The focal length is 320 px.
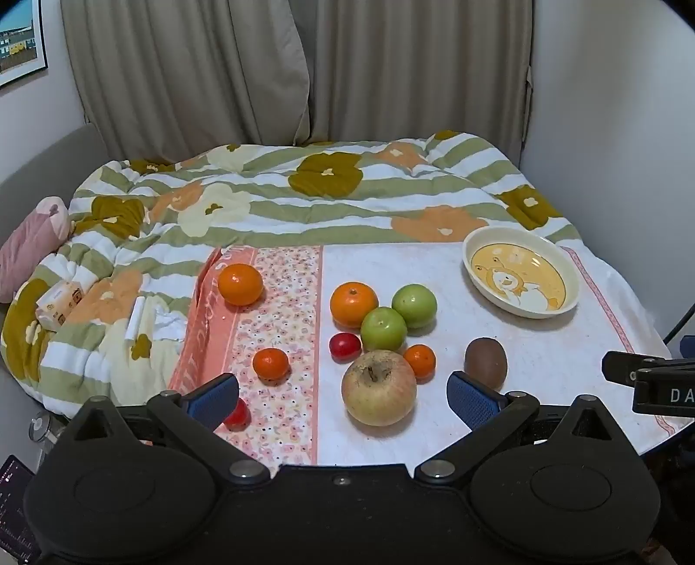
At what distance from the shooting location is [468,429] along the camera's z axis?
0.303 metres

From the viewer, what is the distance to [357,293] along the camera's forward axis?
386mm

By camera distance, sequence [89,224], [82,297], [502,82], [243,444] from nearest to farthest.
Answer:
[243,444], [82,297], [89,224], [502,82]

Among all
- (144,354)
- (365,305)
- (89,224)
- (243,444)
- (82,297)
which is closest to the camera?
(243,444)

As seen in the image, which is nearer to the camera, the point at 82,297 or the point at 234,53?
the point at 82,297

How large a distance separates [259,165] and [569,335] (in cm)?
120.5

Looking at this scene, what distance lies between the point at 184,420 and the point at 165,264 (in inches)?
35.60

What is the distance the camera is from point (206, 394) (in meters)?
0.108

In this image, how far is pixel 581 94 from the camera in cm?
78.1

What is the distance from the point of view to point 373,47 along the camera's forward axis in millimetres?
1058

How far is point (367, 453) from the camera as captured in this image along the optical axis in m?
0.294

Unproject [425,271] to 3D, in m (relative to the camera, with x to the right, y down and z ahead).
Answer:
(0.124, -0.045, 0.473)

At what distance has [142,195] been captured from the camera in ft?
3.435

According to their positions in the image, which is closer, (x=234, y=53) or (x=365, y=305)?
(x=365, y=305)

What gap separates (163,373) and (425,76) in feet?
4.876

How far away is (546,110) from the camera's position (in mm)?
1042

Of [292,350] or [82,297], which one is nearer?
[292,350]

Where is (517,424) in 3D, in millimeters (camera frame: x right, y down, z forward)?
(47, 33, 74)

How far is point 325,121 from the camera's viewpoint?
126.2cm

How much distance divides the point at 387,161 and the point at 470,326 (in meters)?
0.817

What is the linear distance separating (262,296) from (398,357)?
23.1 centimetres

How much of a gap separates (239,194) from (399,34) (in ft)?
3.169

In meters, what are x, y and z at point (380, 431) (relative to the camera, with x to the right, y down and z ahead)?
(0.038, 0.132, 0.311)
